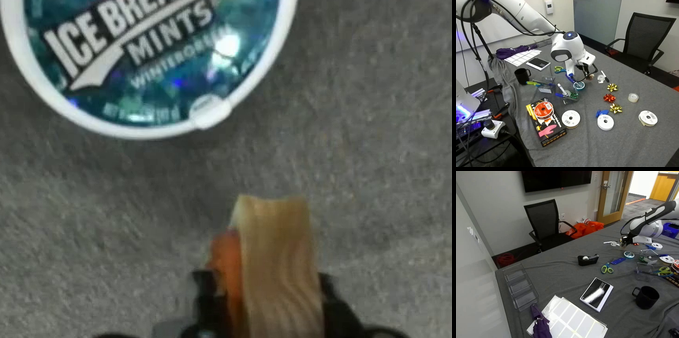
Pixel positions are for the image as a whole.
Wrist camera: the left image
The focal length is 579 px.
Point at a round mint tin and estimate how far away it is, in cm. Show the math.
Position in the image: (151, 42)
Edge pixels: (9, 52), (279, 52)
Apparent span = 279 - 9 = 270 px
Actual span ≈ 7.6 cm
Depth = focal length × actual span / apparent span = 579 × 7.6 / 270 = 16.3 cm
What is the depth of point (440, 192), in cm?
23.7
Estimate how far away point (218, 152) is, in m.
0.205
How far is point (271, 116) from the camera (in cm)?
19.9
